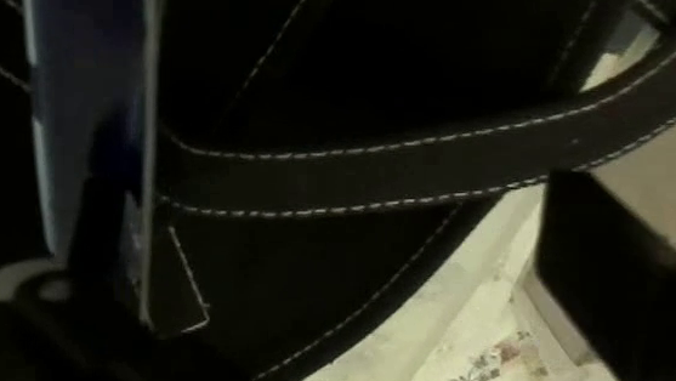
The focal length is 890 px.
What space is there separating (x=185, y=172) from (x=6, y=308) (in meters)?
0.15

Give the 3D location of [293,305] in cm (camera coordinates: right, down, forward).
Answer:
(-1.7, 4.1, 32.7)

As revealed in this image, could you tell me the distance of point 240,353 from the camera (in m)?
0.34

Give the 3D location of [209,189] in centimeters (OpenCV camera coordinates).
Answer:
(-3.9, 0.0, 26.5)

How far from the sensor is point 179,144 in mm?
265

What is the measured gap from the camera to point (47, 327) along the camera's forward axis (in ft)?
0.35

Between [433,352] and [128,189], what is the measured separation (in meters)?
0.81

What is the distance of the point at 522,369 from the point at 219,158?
2.610 ft

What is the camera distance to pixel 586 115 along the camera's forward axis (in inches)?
10.05

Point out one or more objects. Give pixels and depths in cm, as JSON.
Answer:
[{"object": "bag handle", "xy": [364, 177], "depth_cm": 26.0}]

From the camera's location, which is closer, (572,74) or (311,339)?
(572,74)

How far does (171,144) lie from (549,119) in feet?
0.35

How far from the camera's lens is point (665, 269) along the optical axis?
139mm

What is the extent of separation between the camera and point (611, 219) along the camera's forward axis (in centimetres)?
15.1

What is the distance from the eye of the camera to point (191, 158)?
26.4 centimetres

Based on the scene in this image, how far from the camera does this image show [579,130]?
0.26 meters
